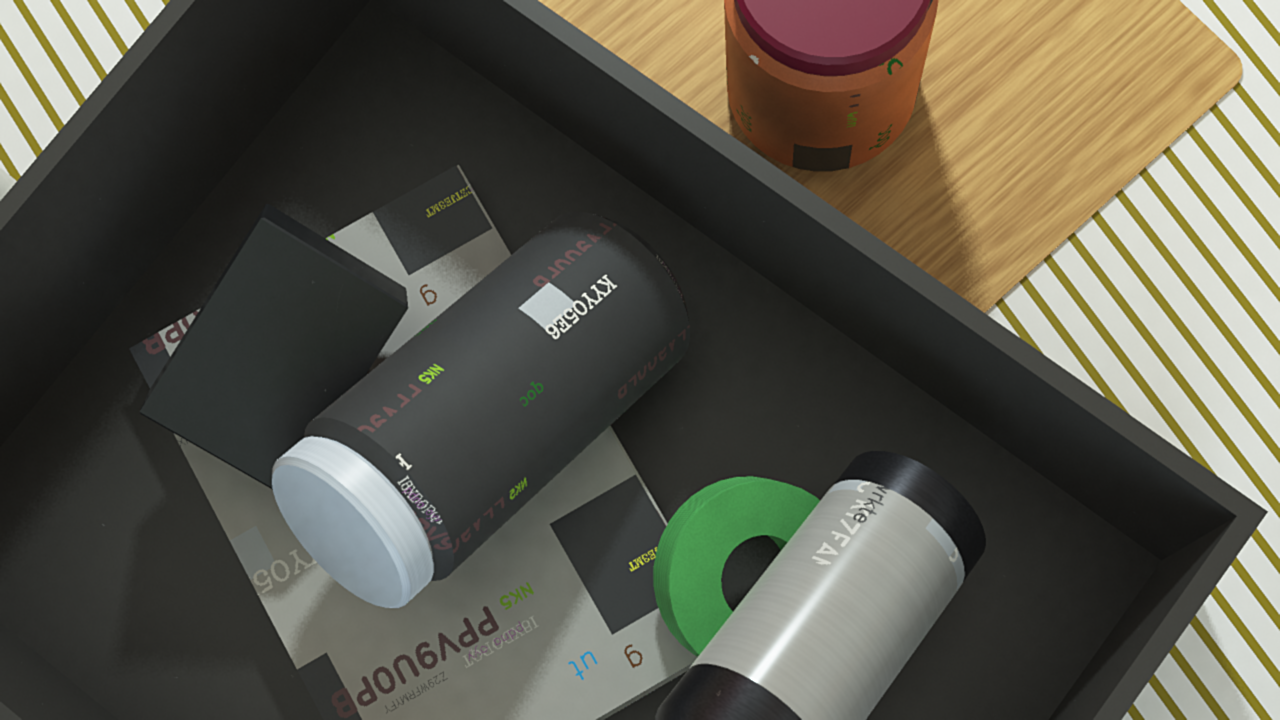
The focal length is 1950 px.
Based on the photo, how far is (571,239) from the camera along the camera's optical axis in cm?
70.5

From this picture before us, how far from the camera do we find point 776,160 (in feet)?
2.562

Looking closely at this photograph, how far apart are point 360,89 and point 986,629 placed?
1.077ft

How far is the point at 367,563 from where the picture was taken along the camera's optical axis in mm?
656

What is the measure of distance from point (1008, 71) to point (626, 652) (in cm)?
27.9

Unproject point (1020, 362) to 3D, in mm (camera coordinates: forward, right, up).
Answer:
(635, 124, -1)

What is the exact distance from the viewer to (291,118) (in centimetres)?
79.3

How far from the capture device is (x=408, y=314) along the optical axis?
0.749m

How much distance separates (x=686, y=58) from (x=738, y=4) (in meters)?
0.117

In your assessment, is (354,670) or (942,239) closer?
(354,670)

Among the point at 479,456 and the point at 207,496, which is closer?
the point at 479,456

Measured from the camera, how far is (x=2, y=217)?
2.185ft

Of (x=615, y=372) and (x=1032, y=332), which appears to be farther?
(x=1032, y=332)

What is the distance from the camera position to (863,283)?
2.225 ft

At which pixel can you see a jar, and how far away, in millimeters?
(482, 408), 658 millimeters

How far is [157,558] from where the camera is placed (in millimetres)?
756

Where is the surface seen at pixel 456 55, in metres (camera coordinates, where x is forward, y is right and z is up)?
(0.792, -0.074, 0.123)

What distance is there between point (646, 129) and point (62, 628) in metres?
0.297
